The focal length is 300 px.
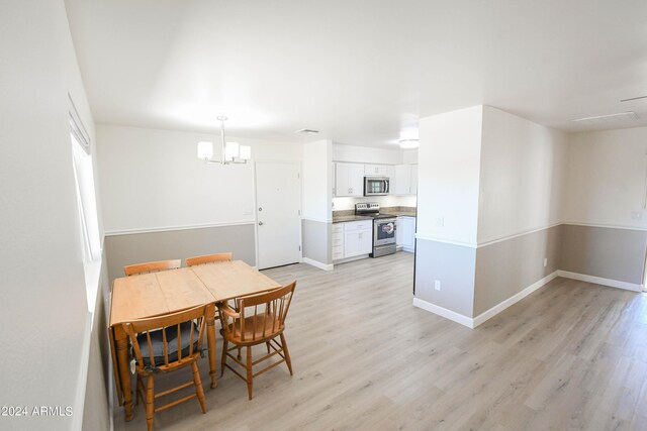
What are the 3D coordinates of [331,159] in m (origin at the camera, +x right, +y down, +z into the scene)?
(0.14, -1.01, 5.42)

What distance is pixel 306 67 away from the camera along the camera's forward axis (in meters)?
2.09

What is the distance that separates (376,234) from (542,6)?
5267 mm

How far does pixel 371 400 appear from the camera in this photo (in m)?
2.27

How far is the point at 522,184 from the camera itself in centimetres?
384

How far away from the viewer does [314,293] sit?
14.5 ft

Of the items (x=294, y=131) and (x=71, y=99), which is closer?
(x=71, y=99)

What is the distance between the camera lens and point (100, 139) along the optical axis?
3920 millimetres

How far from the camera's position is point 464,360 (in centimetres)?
276

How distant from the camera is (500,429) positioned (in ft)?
6.57

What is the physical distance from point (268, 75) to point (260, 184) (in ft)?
10.6

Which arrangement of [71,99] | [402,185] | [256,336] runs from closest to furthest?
1. [71,99]
2. [256,336]
3. [402,185]

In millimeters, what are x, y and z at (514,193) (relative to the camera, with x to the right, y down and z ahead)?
(2379, -278, 3709)

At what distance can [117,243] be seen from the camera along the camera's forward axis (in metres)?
4.09

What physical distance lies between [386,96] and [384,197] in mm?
4782

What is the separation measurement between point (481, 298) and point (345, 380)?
1937 millimetres

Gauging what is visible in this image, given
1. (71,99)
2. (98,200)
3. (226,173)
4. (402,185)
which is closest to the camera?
(71,99)

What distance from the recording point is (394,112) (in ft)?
11.1

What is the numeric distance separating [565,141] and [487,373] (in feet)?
13.7

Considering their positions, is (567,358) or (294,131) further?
(294,131)

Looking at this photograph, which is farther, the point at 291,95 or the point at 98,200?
the point at 98,200

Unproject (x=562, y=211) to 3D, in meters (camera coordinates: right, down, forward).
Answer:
(4.04, -0.07, 5.02)

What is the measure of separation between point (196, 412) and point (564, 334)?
3698 millimetres
